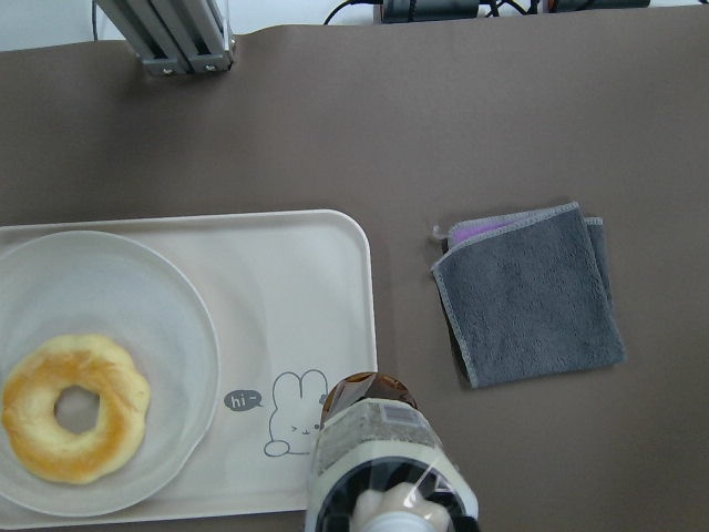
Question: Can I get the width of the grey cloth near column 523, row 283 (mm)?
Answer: About 130 millimetres.

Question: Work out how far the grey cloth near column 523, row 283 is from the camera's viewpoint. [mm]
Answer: About 398 millimetres.

